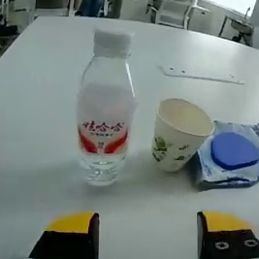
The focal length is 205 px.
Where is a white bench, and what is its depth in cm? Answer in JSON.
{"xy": [27, 98], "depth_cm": 32.6}
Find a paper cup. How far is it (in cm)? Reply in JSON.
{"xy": [177, 134], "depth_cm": 22.3}
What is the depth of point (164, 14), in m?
2.767
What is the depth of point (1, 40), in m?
2.173
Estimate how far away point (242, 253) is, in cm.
6.9
